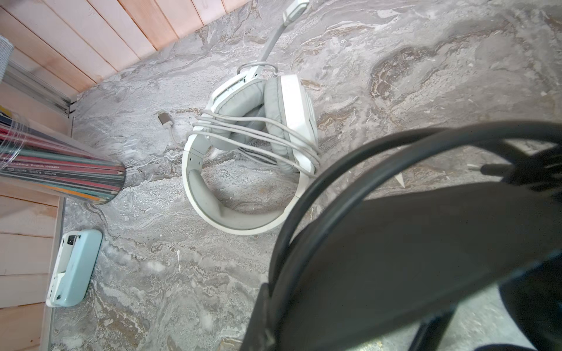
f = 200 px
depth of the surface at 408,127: 0.275 m
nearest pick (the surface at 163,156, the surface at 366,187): the surface at 366,187
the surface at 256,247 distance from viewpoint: 0.271 m
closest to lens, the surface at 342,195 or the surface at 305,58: the surface at 342,195
